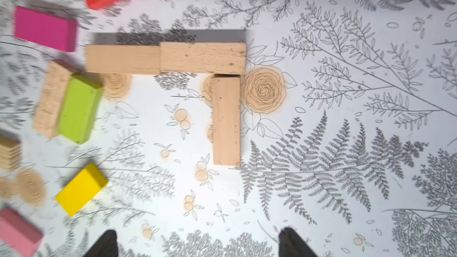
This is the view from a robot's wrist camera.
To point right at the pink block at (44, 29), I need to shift fifteen centimetres to the left and five centimetres up.
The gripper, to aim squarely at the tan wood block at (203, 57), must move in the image up.
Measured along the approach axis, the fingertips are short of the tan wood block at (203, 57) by fourteen centimetres.
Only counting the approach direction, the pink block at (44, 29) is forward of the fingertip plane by seventeen centimetres.
